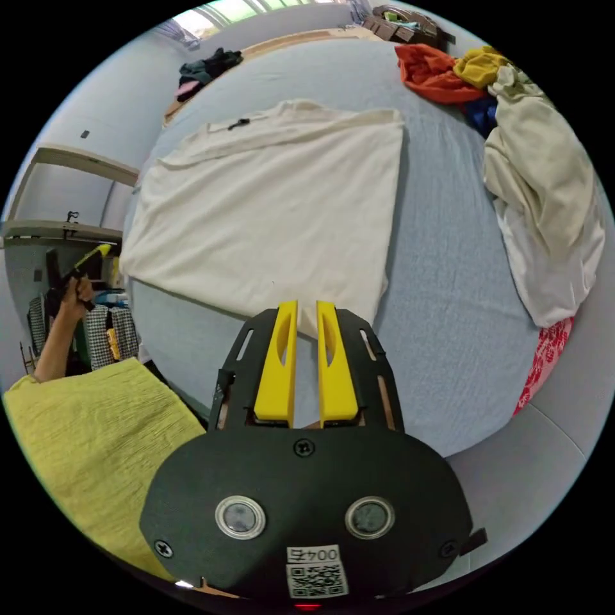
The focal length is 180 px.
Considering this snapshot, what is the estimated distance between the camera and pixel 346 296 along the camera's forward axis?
0.232m

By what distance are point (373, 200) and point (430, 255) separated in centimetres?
11.1

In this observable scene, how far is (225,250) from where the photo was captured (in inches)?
11.07

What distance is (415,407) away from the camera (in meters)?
0.225

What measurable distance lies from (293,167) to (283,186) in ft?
0.132

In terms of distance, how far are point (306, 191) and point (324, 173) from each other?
0.041 metres

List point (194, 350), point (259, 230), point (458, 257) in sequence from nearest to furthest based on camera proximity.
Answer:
1. point (458, 257)
2. point (259, 230)
3. point (194, 350)

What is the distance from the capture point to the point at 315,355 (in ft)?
0.832

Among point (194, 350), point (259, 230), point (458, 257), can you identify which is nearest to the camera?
point (458, 257)

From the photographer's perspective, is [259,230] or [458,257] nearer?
[458,257]

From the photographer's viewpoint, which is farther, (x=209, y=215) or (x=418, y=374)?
(x=209, y=215)

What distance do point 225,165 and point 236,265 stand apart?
233mm

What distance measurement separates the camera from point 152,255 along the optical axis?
343 mm

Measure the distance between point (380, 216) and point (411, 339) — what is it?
0.176 meters

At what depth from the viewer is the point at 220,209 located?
28.0 centimetres

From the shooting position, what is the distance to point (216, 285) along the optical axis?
11.44 inches

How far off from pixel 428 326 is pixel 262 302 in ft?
0.805

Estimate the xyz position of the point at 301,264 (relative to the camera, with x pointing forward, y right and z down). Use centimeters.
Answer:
(24.9, -1.0, -6.8)

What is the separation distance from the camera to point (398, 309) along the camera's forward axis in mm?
224

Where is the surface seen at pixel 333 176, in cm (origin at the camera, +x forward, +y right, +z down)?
(22.4, 3.8, -20.6)

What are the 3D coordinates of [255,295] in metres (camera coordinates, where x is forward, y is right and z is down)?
(0.271, -0.082, -0.027)

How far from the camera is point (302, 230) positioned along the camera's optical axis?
0.245m

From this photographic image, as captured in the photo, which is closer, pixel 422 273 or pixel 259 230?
pixel 422 273
